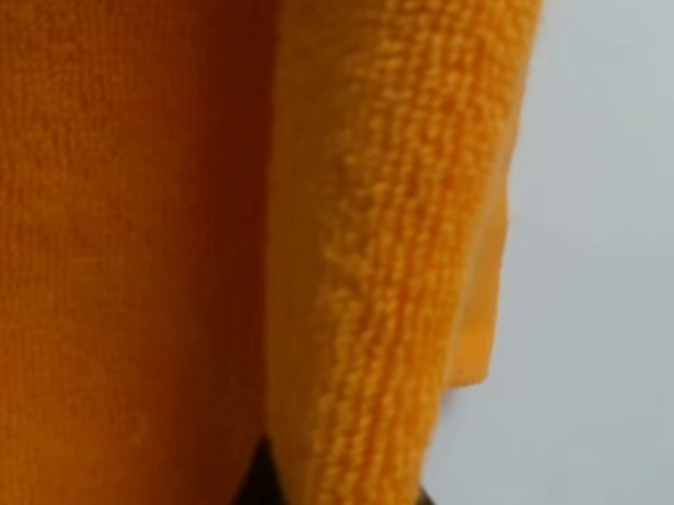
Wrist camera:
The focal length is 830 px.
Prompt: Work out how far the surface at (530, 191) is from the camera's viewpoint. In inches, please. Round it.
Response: 10

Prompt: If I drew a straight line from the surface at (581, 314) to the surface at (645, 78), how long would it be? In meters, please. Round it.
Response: 0.08

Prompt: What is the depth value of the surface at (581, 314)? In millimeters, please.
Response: 292

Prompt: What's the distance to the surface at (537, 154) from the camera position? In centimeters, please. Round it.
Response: 25

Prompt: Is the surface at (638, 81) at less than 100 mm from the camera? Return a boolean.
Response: False

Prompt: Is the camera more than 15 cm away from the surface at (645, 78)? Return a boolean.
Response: True

